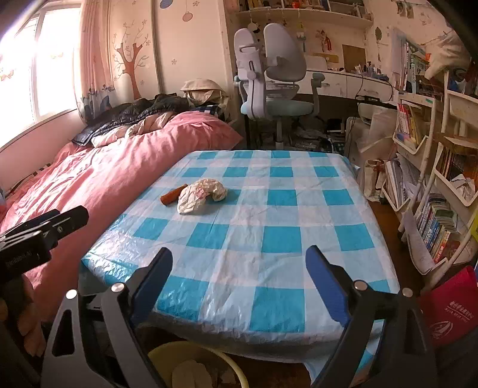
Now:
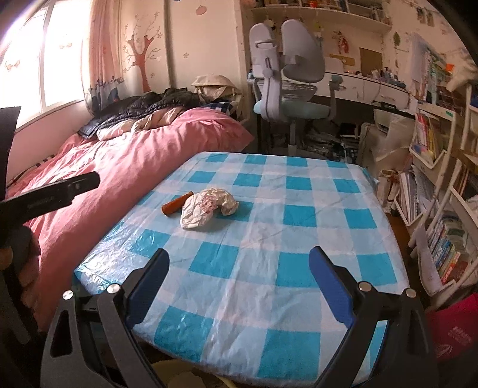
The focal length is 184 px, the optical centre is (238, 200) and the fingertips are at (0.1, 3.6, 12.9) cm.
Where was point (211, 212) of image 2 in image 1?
[204, 198]
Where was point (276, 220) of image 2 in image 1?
[261, 202]
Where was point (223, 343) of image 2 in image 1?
[218, 302]
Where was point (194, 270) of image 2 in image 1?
[191, 245]
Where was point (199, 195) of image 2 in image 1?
[193, 185]
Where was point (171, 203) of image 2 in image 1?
[168, 194]
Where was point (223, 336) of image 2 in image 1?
[217, 295]
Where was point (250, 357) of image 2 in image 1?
[242, 312]
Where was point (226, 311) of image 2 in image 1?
[219, 275]
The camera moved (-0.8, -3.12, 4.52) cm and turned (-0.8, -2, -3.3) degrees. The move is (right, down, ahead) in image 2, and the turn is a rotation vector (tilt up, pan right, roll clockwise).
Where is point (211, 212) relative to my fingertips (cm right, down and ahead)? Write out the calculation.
Same point in image 1: (204, 198)
Lens distortion: small
Corrected for the turn = (204, 198) rotated by (0.8, 2, 3.3) degrees = (211, 194)
Shift in y = 194 - 212 = -18 px
Pixels from centre = 194 - 200 = -6 px
Depth = (focal length · move down - pixels from centre · move ahead) / shift = (184 · (-3.12) - (-6) · 4.52) / (-18) = (-574.08 - (-27.12)) / (-18) = -546.96 / (-18) = 30.4 cm
Right of the camera = (x - centre x) · depth / focal length = (211 - 238) · 30.4 / 184 = -4.5 cm
Down from the camera = (y - centre y) · depth / focal length = (212 - 200) · 30.4 / 184 = 2.0 cm
From the fingertips = (right, down, depth) - fingertips = (-4.5, 2.0, 30.4) - (0.1, 3.6, 12.9) = (-4.6, -1.6, 17.5) cm
Is that point where the fingertips would close? no
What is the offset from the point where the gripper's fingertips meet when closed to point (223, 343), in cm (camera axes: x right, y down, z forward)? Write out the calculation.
Same point in image 1: (218, 302)
Lens distortion: too large to triangulate
Depth ≈ 14.0 cm
Right of the camera ≈ -1.5 cm
Down from the camera ≈ 14.1 cm
From the fingertips = (right, down, depth) - fingertips = (-1.5, 14.1, 14.0) - (0.1, 3.6, 12.9) = (-1.6, 10.5, 1.1) cm
Is that point where the fingertips would close? no
